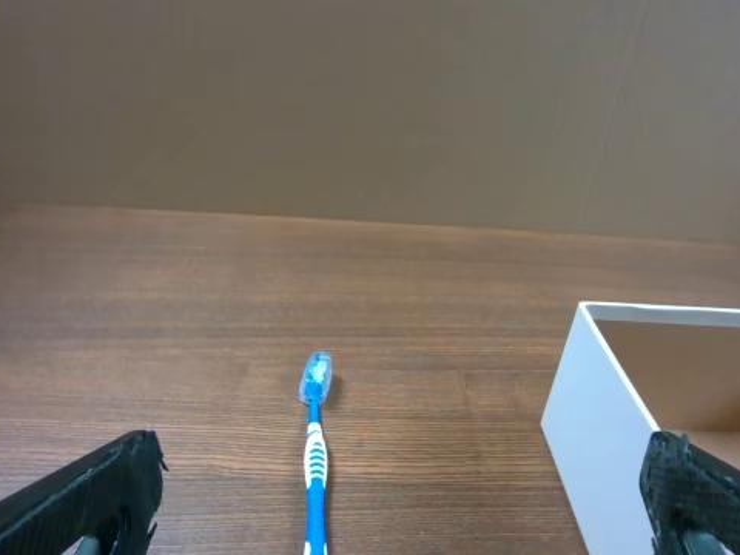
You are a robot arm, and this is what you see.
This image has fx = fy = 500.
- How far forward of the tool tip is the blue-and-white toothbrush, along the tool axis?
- Around 7.9 in
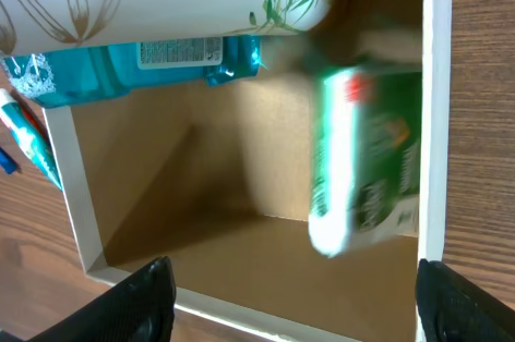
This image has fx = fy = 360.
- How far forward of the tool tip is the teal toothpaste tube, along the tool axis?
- Around 9.6 in
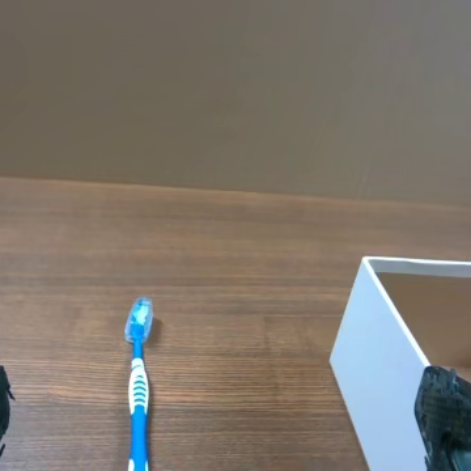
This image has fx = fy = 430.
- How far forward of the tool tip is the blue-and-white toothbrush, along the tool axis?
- Around 7.8 in
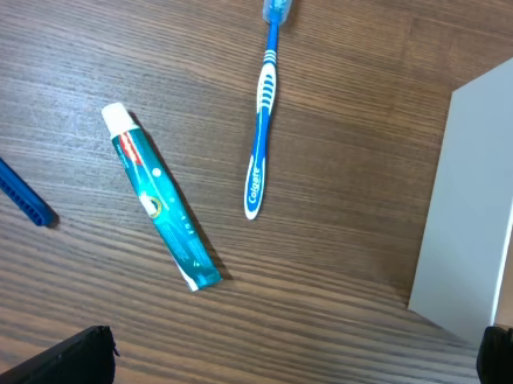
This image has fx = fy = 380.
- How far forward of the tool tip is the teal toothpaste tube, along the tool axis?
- Around 6.8 in
